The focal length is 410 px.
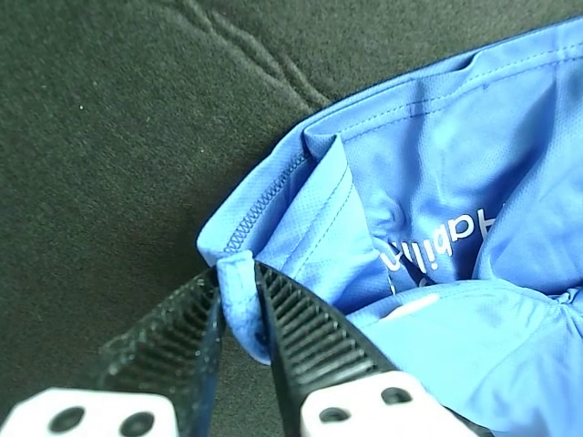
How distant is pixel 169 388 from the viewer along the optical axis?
0.271 ft

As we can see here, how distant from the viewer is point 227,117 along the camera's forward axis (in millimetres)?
191

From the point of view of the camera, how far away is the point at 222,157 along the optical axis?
7.76 inches

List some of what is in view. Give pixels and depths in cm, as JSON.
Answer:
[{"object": "blue shirt", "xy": [437, 182], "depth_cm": 19.9}]

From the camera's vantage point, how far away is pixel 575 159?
195mm

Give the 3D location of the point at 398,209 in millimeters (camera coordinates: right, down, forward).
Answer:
(53, -3, 204)

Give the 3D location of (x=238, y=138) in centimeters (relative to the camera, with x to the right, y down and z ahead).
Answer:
(-2.5, -3.7, 19.5)

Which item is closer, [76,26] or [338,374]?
[338,374]

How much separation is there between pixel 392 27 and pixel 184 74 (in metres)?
0.10

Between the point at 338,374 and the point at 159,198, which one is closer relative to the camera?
the point at 338,374

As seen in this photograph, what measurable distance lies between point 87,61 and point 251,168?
0.09m

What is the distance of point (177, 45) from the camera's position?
0.18m

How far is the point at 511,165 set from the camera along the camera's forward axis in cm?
20.2

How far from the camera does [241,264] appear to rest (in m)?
0.12

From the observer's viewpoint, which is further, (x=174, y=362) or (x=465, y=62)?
(x=465, y=62)

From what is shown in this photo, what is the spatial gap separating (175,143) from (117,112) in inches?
1.12

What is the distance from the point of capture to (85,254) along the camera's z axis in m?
0.21

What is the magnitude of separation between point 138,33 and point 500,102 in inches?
6.58
